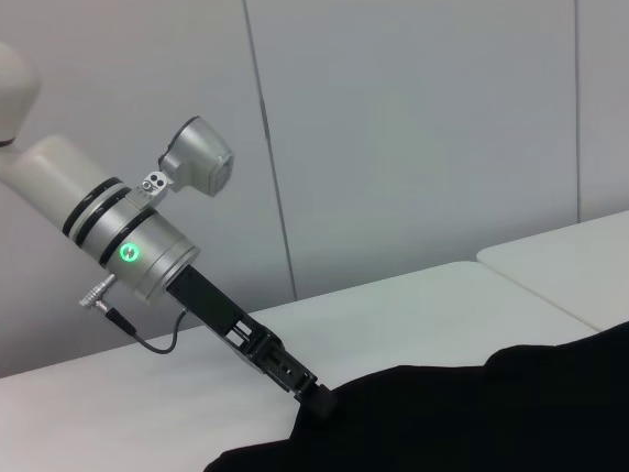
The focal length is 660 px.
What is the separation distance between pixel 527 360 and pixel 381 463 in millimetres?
174

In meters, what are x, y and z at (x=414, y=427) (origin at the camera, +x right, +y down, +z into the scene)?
(0.073, 0.140, 0.488)

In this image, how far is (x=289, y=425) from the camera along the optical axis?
532mm

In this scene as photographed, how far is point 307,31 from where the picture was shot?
0.726m

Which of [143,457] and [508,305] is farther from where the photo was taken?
[508,305]

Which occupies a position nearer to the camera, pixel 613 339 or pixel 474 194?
pixel 613 339

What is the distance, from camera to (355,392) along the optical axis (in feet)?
1.789

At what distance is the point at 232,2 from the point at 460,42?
0.260m

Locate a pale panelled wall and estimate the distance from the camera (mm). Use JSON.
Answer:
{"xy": [417, 105], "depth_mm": 777}

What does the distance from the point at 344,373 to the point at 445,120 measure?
35.2 centimetres

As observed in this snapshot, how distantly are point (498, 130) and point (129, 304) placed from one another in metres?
0.487

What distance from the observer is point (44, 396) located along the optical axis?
641 millimetres

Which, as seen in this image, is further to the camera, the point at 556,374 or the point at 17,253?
the point at 17,253

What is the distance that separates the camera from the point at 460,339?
2.017 ft

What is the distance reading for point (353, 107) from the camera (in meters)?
0.764

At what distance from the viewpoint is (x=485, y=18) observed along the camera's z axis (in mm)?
756

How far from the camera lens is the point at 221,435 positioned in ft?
1.755

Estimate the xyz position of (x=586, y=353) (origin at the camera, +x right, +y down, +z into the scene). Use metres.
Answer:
(0.227, 0.098, 0.554)
